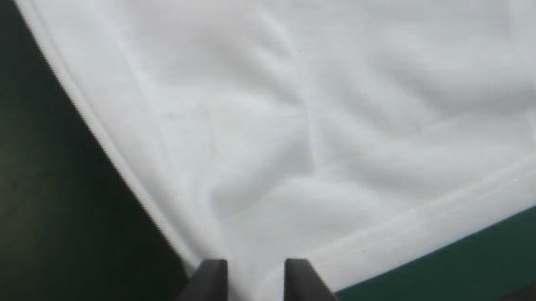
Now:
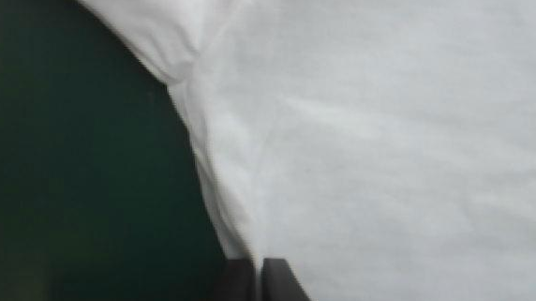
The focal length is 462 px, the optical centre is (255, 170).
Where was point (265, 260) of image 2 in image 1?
on the gripper
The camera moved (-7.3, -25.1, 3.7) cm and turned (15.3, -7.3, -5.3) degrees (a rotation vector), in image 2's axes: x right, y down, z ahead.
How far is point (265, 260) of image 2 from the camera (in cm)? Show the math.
Match in image 1: it moves with the camera, so can't triangulate
Depth ~ 11.4 cm
